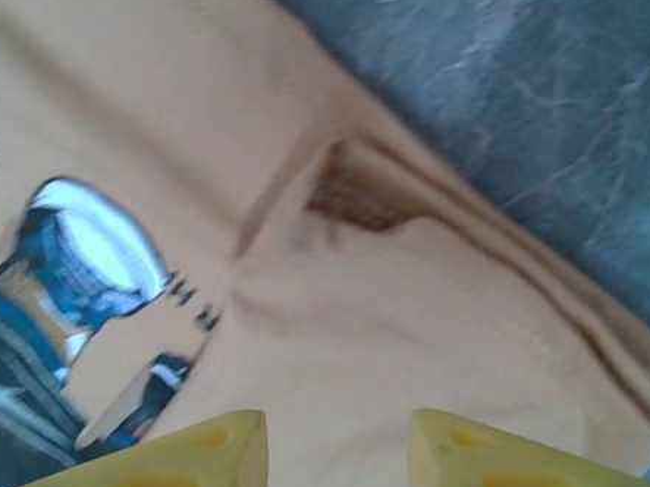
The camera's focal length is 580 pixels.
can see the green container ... Nope.
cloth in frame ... Yep.
